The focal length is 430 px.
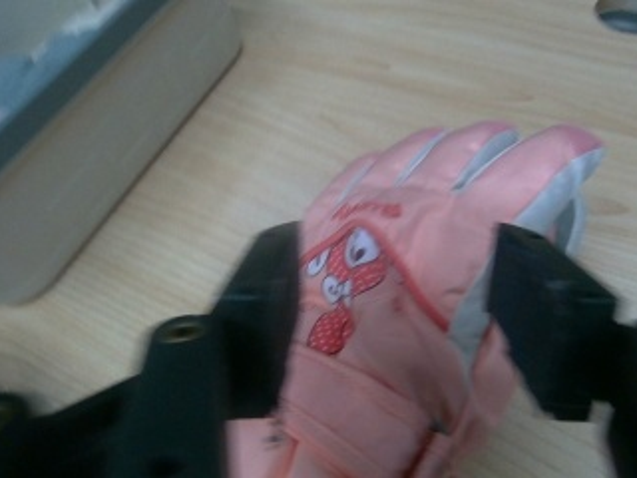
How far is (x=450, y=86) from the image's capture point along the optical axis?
28.2 centimetres

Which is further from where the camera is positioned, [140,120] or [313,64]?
[313,64]

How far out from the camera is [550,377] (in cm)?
7.0

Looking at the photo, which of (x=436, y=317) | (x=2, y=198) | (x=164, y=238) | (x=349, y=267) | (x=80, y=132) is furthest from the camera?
(x=164, y=238)

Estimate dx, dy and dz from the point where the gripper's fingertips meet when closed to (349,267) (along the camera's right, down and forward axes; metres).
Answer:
(-0.007, 0.004, 0.039)

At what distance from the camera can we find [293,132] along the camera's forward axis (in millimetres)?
289

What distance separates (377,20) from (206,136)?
15.7cm

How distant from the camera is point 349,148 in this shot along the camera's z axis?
27.4cm

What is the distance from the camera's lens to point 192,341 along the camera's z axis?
0.07m

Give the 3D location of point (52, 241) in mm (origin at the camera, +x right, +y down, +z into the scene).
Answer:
(-148, 2, 254)

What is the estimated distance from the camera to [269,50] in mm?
333

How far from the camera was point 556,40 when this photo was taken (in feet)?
0.93

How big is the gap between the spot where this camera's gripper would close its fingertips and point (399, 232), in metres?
0.03

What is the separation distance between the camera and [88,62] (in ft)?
0.75

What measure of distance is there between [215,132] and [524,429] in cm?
25.4

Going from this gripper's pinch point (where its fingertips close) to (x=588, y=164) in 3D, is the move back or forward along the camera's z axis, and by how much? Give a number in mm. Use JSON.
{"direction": "forward", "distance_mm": 22}

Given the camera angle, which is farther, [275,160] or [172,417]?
[275,160]

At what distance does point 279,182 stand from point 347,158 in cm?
4.5

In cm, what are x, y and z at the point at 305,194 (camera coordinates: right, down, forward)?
(-0.7, -2.7, 26.4)

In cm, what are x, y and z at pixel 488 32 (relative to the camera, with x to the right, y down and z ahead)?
(12.2, -14.7, 29.9)

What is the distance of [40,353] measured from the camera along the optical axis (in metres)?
0.25

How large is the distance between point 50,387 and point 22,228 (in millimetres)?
85

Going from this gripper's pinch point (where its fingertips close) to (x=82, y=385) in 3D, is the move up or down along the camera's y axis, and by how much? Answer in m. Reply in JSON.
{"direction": "down", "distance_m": 0.070}

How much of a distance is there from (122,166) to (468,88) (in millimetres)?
226

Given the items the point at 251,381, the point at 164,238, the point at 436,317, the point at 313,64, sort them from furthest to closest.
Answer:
1. the point at 313,64
2. the point at 164,238
3. the point at 436,317
4. the point at 251,381

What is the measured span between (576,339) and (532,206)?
0.06 metres

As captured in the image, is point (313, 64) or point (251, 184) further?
point (313, 64)
